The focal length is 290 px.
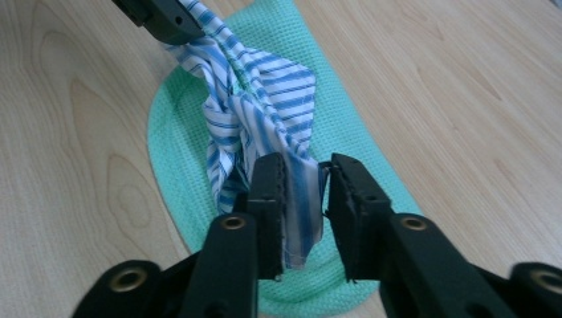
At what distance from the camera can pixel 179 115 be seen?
0.17 metres

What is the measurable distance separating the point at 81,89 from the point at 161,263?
0.373ft

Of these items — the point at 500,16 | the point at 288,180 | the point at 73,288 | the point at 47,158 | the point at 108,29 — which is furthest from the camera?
the point at 500,16

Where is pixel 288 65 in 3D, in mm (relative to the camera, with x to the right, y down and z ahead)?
(5, -55, 171)

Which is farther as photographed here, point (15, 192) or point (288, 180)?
point (15, 192)

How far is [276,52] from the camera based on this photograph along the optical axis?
174mm

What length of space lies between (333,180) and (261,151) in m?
0.04

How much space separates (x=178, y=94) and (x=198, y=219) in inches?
3.05

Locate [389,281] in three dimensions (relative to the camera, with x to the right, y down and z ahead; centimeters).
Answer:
(2.6, 3.0, 6.9)

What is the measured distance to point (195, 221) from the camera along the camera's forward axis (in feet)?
0.48

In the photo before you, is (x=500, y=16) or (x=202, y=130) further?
(x=500, y=16)

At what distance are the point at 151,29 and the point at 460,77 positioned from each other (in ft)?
0.79

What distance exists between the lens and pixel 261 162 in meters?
0.10

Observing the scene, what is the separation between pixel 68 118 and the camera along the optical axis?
0.16m

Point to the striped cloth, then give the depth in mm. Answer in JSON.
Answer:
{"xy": [265, 93], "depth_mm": 156}

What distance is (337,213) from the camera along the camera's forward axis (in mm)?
91

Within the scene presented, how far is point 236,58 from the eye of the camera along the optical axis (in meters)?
0.15

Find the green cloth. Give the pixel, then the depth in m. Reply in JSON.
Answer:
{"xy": [179, 133], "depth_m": 0.166}

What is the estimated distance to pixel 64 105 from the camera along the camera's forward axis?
0.16 metres
